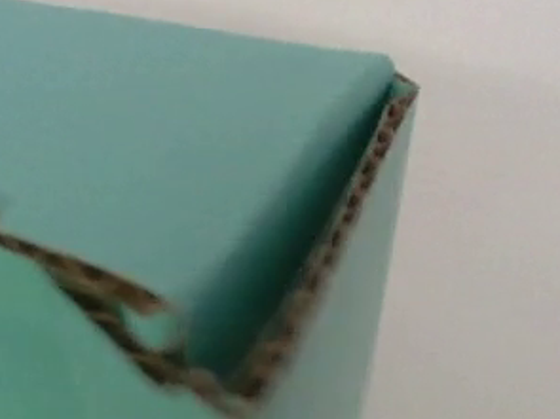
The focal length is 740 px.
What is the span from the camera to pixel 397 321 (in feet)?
0.760

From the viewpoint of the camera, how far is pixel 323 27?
289 mm

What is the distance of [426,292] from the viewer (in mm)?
236

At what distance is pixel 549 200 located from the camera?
0.828 feet

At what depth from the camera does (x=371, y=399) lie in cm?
21.9

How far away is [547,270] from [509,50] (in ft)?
0.289

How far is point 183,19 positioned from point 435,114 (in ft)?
0.335

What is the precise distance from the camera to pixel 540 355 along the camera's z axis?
0.226 meters

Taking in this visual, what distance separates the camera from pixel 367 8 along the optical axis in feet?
0.962

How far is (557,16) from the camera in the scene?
0.954 feet

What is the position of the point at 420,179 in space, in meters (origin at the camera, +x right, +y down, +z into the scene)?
(0.047, -0.010, 0.257)

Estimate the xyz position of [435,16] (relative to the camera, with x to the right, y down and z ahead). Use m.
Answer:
(0.057, -0.071, 0.291)

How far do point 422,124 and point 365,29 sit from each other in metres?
0.046

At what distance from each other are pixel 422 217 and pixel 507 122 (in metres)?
0.049

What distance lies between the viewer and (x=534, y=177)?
25.7 cm

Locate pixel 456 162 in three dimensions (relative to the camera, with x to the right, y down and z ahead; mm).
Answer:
(59, -15, 260)
